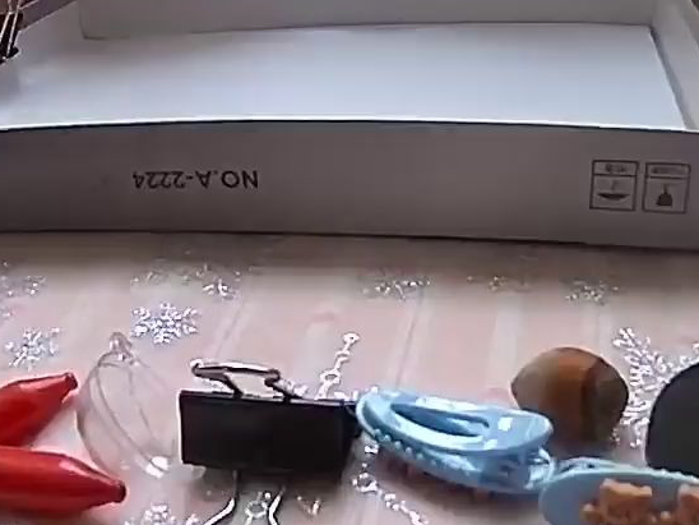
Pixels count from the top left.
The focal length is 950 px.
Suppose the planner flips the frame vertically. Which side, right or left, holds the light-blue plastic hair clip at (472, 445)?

right

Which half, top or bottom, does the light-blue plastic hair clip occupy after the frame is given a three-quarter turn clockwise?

top

